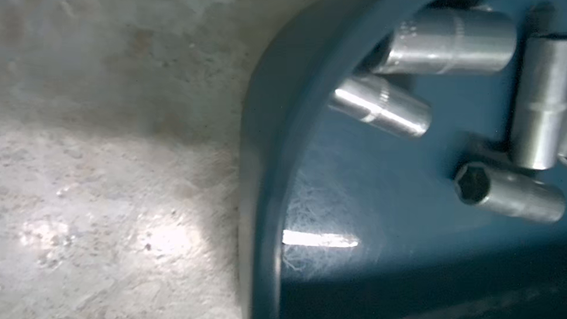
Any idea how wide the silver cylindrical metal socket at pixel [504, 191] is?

Approximately 1.6 centimetres.

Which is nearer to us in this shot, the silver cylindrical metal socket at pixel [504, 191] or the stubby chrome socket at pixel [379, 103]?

The stubby chrome socket, by the look of it.

